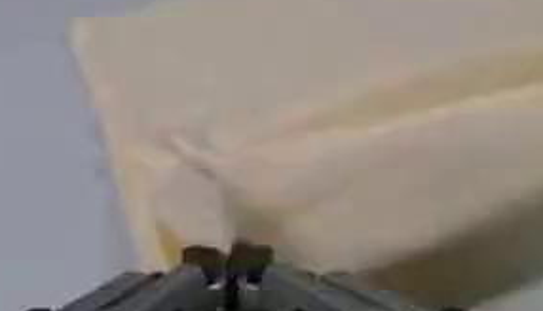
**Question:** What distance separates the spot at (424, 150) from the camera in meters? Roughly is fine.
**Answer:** Roughly 0.30 metres from the viewpoint.

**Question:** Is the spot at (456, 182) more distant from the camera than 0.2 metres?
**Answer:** Yes

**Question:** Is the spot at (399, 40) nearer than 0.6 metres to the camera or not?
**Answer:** Yes

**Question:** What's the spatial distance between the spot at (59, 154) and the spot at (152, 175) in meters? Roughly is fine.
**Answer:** It's about 0.07 metres.

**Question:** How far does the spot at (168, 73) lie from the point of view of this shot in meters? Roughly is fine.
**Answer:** Roughly 0.37 metres from the viewpoint.

